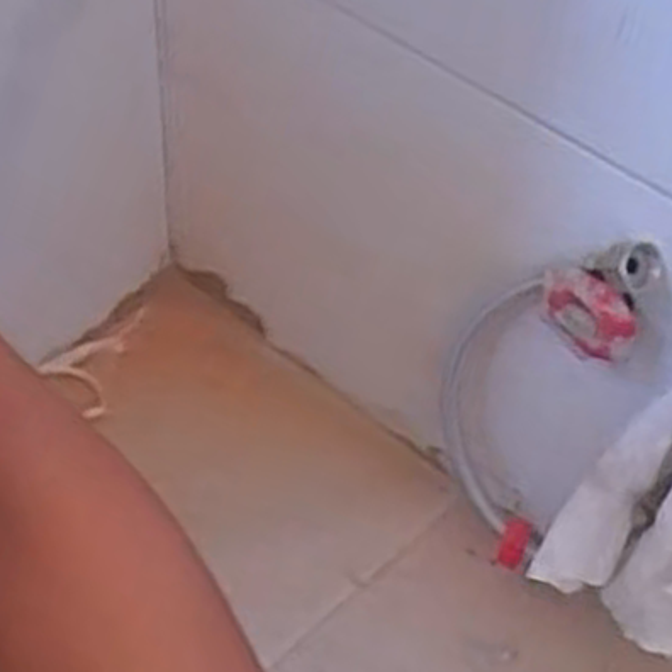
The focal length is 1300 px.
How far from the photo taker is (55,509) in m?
0.387

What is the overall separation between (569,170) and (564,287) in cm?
5.5

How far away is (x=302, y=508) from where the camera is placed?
81.3 centimetres

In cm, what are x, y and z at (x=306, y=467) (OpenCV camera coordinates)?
(-1.9, 8.5, 83.5)

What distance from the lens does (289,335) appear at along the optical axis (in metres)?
0.875

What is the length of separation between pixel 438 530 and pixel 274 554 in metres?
0.103

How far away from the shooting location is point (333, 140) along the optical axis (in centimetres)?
71.6

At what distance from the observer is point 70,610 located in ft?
1.276

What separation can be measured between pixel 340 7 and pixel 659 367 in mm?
237

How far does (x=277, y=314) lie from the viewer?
2.842 ft

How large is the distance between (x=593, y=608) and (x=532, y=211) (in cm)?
27.3

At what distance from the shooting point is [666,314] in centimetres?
61.7

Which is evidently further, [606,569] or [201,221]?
[201,221]

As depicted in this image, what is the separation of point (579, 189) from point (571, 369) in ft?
0.409

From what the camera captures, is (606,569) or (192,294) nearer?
(606,569)

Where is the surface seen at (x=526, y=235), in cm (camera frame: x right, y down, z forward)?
(9.1, -4.8, 64.0)

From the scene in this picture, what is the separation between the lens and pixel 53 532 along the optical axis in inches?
15.19

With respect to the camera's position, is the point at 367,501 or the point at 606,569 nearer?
the point at 606,569

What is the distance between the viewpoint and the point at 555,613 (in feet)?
2.550

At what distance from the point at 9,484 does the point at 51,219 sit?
46.3 cm

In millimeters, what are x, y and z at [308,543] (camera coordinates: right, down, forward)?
(-17, 129, 798)

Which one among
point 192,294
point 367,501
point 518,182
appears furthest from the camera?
point 192,294

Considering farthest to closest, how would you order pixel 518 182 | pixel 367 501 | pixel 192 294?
pixel 192 294 → pixel 367 501 → pixel 518 182
